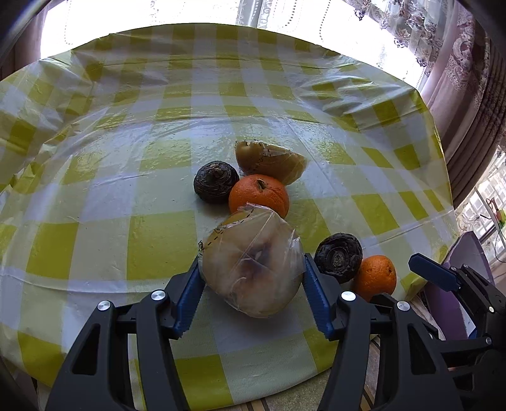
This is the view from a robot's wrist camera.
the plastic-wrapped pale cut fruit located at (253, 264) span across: 60 mm
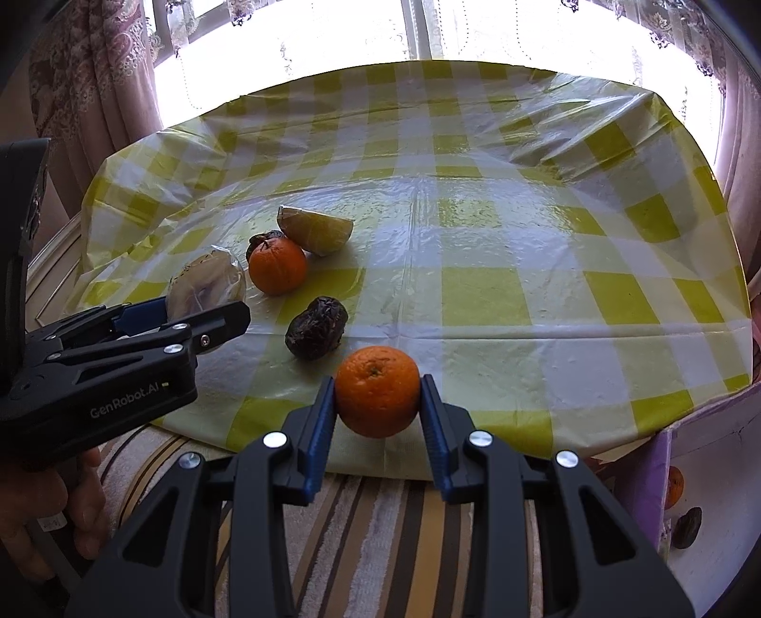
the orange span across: 33 mm
